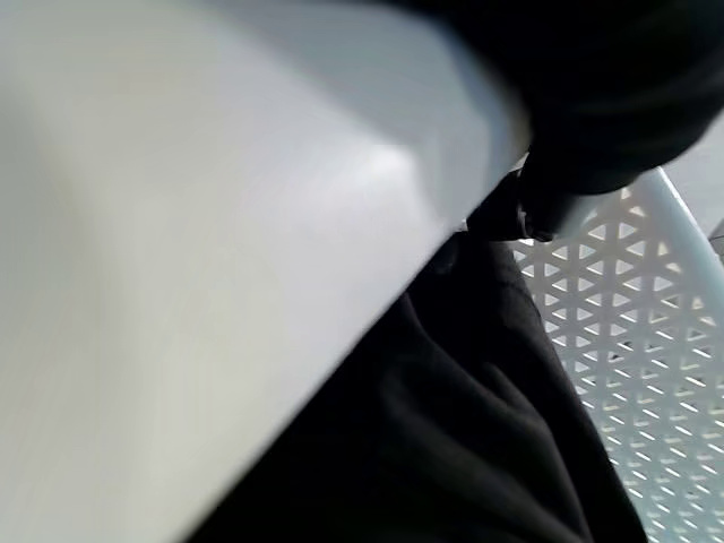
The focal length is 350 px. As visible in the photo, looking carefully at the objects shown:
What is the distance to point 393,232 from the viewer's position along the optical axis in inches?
2.69

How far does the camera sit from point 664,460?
184 mm

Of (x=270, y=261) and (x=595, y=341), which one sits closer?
(x=270, y=261)

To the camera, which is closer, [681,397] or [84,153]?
[84,153]

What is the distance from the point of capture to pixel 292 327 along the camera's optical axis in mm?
61

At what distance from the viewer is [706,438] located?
0.171 m

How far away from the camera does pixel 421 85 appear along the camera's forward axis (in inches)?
2.41

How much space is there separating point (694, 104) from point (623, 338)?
0.144 m

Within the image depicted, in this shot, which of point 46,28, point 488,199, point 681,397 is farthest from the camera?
point 681,397

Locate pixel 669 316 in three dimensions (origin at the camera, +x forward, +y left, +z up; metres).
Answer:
(0.150, -0.127, -0.010)

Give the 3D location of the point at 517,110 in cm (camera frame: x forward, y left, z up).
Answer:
(7.0, -2.9, 3.6)

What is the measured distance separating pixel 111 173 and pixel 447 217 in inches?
2.33

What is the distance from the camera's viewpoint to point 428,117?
0.211 ft

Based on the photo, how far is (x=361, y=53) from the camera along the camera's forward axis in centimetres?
5.6

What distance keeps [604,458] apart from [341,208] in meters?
0.099

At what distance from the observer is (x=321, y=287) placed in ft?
0.207

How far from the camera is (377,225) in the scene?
6.6 cm

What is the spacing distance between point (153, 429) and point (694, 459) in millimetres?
241

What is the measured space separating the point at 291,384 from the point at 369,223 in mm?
32

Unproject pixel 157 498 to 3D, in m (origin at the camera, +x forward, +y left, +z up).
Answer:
(0.049, 0.029, -0.029)

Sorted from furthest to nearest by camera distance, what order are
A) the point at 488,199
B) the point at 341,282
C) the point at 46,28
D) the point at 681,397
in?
the point at 681,397
the point at 488,199
the point at 341,282
the point at 46,28
